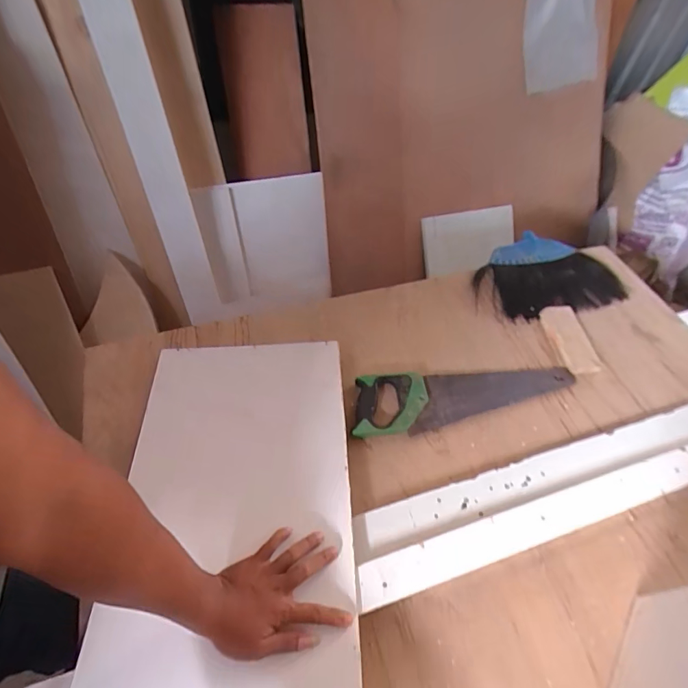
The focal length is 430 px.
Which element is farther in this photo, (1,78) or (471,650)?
(1,78)

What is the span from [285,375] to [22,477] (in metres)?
0.45

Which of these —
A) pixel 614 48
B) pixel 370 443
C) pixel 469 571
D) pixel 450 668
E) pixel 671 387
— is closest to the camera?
pixel 450 668

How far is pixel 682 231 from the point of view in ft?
5.50

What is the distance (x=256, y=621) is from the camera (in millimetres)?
484

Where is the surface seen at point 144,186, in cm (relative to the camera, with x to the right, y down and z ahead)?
(-53.5, -42.1, 114.1)

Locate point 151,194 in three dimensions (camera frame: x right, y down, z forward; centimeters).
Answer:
(-51.4, -39.9, 114.0)

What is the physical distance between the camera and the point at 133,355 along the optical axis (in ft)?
2.54

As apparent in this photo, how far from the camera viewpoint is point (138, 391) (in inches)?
29.21

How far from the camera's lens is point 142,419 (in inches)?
28.48

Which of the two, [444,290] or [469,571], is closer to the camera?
[469,571]

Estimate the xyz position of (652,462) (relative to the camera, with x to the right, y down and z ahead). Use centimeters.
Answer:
(49.0, 18.9, 67.8)

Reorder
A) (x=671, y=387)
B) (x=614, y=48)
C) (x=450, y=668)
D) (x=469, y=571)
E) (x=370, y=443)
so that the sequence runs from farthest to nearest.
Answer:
(x=614, y=48)
(x=671, y=387)
(x=370, y=443)
(x=469, y=571)
(x=450, y=668)

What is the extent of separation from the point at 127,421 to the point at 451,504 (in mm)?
542

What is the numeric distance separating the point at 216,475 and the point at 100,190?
0.91 m

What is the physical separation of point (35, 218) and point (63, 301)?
0.23 m

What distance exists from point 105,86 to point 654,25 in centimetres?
189.6

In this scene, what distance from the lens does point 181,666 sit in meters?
0.49

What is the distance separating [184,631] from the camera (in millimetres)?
506

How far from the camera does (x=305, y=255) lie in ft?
4.74

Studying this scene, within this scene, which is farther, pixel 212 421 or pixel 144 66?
pixel 144 66

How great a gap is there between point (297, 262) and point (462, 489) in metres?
1.02

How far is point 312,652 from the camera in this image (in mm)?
500
